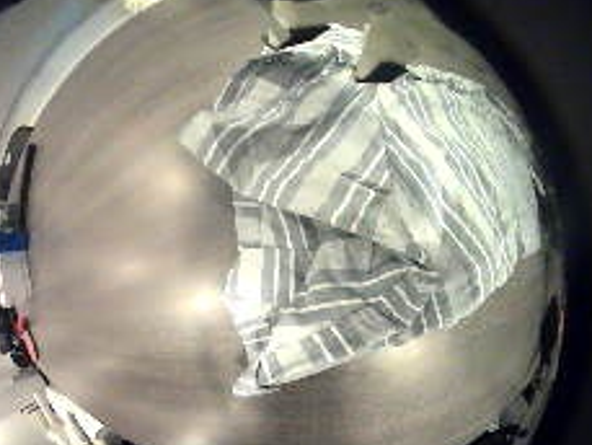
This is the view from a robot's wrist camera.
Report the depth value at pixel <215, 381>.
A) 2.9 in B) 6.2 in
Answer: B) 6.2 in
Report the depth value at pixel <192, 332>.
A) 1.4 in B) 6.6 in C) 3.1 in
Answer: B) 6.6 in
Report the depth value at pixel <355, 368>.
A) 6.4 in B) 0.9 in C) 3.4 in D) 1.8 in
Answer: A) 6.4 in
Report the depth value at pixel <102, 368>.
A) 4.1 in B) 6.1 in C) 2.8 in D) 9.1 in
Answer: B) 6.1 in
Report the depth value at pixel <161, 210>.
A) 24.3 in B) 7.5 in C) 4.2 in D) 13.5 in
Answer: B) 7.5 in
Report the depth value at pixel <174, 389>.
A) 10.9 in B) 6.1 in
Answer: B) 6.1 in
